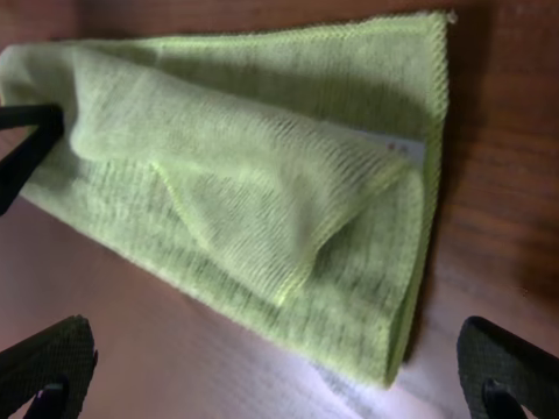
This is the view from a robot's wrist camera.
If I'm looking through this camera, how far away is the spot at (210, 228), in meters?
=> Close to 0.162 meters.
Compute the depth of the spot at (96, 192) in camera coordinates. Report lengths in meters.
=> Roughly 0.226 meters from the viewpoint.
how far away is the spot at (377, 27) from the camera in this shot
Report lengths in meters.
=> Roughly 0.131 meters.
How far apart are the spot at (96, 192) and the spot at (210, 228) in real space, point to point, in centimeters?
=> Roughly 10.5 centimeters in a straight line.
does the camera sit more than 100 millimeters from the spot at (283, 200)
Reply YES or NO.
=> YES.
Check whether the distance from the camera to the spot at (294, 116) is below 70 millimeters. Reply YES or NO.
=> NO.
